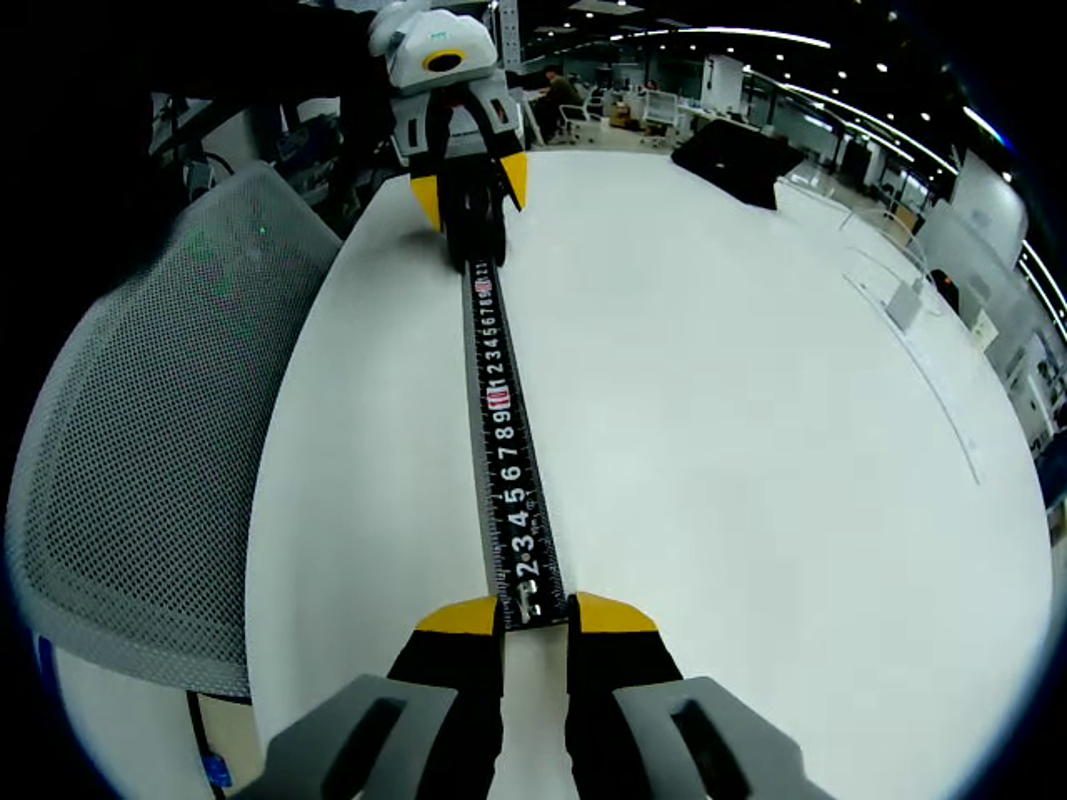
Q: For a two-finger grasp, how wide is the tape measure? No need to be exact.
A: roughly 26 mm
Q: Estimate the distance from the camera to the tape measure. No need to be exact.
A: Approximately 133 mm.
